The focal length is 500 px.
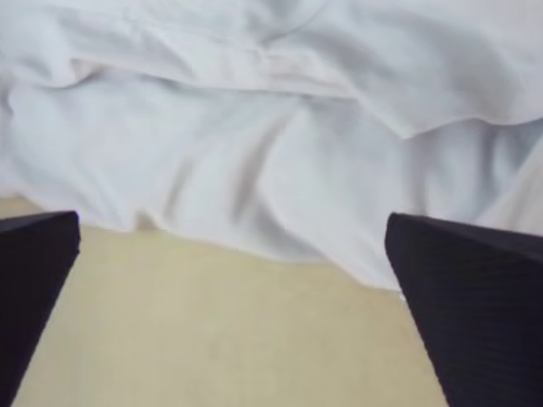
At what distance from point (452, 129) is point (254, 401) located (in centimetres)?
19.1

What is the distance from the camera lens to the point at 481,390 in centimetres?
7.7

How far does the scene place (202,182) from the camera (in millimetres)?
260

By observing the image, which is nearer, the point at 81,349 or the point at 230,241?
the point at 230,241

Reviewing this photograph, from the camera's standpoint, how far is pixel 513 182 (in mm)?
190

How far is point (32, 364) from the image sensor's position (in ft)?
1.216

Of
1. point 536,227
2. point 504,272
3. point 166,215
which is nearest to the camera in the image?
point 504,272

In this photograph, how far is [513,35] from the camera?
17.3cm

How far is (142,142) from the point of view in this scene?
0.277 metres

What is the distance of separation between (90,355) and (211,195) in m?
0.175

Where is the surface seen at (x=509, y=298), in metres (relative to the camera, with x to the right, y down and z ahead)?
(0.036, 0.016, 0.069)

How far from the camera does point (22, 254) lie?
81 mm

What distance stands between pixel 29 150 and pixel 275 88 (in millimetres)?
198

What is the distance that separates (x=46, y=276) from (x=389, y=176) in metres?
0.157

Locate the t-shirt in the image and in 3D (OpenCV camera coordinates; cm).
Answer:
(237, 87), at (-1.8, -6.1, 25.5)

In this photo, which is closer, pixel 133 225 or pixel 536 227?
pixel 536 227

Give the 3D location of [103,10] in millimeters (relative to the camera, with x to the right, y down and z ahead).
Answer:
(-107, -120, 284)

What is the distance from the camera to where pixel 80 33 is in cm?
29.5
